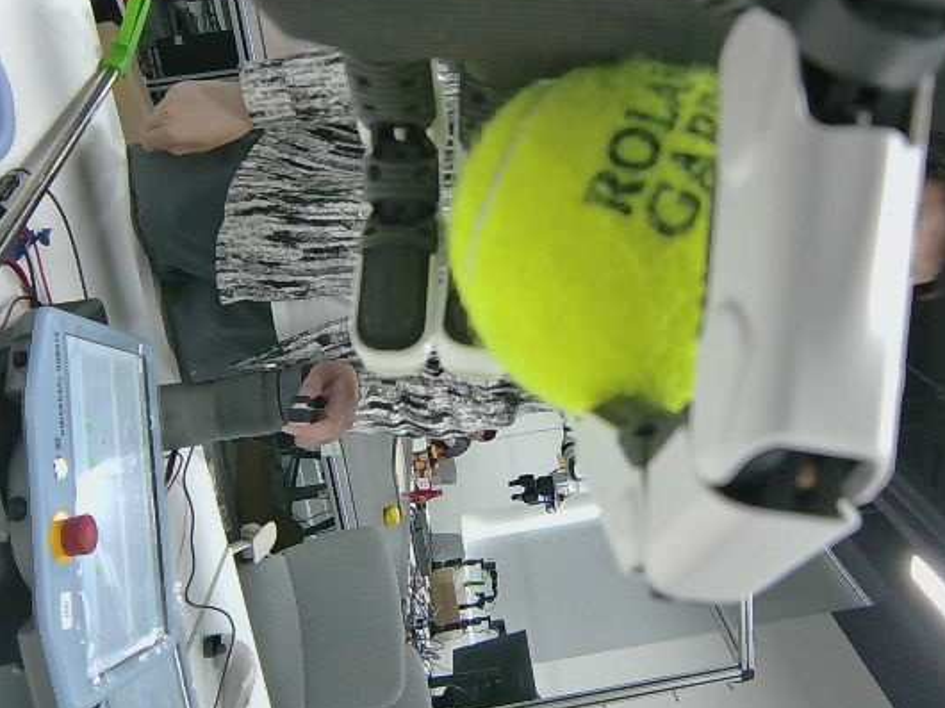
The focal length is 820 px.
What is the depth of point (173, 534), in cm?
105.1
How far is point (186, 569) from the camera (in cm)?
107.3
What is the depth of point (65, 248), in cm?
90.1
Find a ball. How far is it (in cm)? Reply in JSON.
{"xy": [587, 184], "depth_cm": 10.3}
